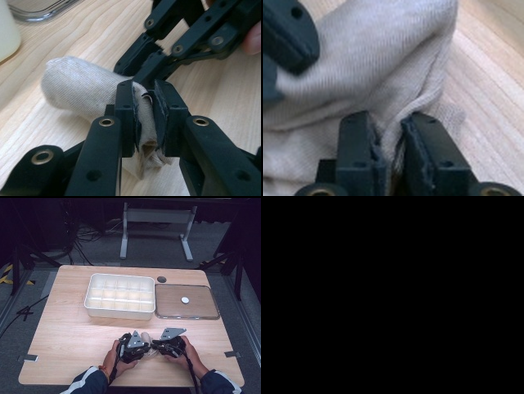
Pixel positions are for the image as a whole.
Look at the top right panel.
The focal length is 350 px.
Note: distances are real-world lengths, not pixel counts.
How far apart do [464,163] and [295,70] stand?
48mm

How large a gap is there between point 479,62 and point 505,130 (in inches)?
1.19

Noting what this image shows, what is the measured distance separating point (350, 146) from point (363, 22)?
3.0 centimetres

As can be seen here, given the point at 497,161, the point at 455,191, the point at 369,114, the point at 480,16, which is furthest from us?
the point at 480,16

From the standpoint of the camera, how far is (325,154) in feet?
0.301

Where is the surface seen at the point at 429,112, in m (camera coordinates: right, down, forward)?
(0.010, 0.005, 0.103)

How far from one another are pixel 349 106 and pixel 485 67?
0.238ft

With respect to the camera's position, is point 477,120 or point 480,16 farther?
point 480,16

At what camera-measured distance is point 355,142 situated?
0.077 m

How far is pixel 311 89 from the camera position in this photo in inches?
3.51

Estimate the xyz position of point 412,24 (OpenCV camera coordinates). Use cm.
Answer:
(0.4, -1.8, 8.5)

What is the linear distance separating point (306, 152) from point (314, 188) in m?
0.027

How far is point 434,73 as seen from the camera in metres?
0.097

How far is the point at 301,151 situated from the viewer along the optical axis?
0.090 meters

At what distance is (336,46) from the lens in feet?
0.264

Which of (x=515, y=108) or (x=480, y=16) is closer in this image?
(x=515, y=108)

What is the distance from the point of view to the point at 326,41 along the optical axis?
82 mm

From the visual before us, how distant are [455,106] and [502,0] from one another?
0.202 ft

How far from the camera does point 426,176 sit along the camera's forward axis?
73 millimetres

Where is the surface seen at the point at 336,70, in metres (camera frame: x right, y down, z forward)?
(-0.014, -0.007, 0.082)

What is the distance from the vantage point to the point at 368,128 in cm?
8.4

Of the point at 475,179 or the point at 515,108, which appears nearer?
the point at 475,179

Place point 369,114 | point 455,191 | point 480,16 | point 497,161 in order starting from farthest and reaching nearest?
1. point 480,16
2. point 497,161
3. point 369,114
4. point 455,191
